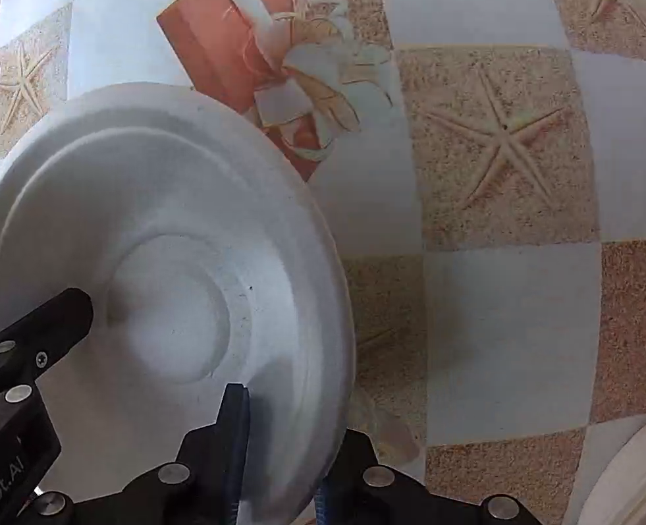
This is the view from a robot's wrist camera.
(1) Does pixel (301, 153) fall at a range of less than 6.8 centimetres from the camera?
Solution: Nope.
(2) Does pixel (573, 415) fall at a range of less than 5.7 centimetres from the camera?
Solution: Nope.
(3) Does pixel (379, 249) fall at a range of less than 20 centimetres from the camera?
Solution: Yep.
